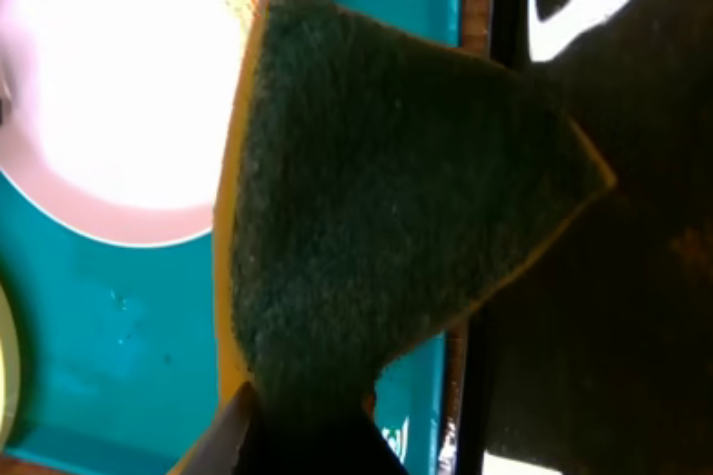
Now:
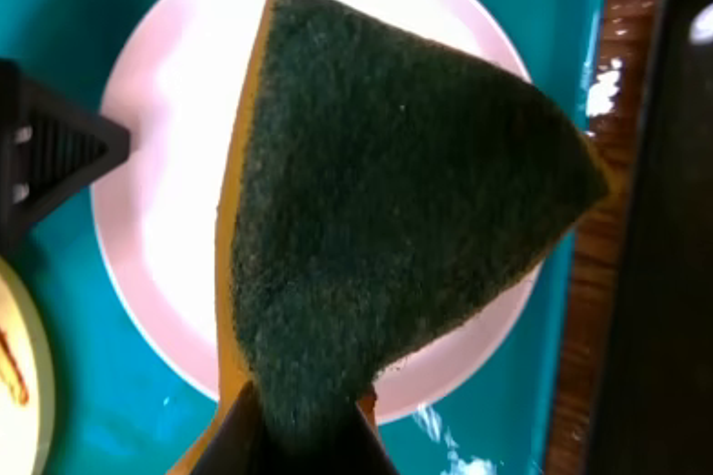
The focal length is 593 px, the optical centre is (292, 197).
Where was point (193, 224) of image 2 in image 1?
[128, 172]
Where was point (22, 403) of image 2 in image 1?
out of view
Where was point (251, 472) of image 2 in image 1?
on the gripper
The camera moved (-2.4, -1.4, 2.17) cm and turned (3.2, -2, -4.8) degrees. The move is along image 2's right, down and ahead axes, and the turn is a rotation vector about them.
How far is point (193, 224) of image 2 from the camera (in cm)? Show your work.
Match in image 1: (128, 172)
Lens distortion: small
Corrected for the turn = (128, 172) rotated by (-3.2, 2, 4.8) degrees = (152, 193)
Shift in x = 152 - 193 = -41 px
Pixels from centre = 152 - 292 = -140 px
Depth = (focal length * move right - pixels from centre * move ahead) / shift = (593 * (-2.4) - (-140) * 2.17) / (-41) = (-1423.2 - (-303.8)) / (-41) = -1119.4 / (-41) = 27.3 cm
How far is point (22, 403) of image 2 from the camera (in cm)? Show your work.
Match in image 1: out of view, so can't triangulate
Depth: about 31.3 cm
